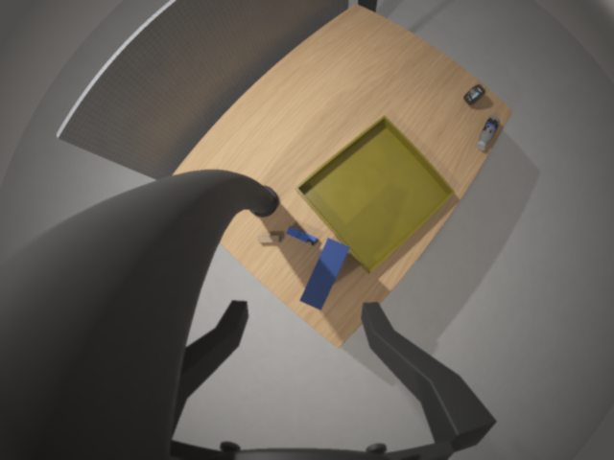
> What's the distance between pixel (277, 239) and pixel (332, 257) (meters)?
around 0.254 metres
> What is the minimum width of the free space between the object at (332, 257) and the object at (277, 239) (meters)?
around 0.121 metres
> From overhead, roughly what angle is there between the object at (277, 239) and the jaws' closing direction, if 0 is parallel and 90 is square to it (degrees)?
around 2°
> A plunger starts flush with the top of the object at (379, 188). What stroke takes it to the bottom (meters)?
around 0.038 metres
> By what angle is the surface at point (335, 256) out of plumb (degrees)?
around 90°
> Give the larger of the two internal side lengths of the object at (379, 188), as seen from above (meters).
around 0.326 metres
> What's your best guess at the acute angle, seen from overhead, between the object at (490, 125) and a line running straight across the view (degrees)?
around 52°
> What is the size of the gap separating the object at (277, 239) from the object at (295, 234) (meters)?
around 0.021 metres
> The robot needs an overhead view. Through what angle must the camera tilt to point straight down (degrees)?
around 7°
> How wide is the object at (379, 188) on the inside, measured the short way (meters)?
around 0.286 metres
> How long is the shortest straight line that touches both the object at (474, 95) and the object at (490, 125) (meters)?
around 0.068 metres
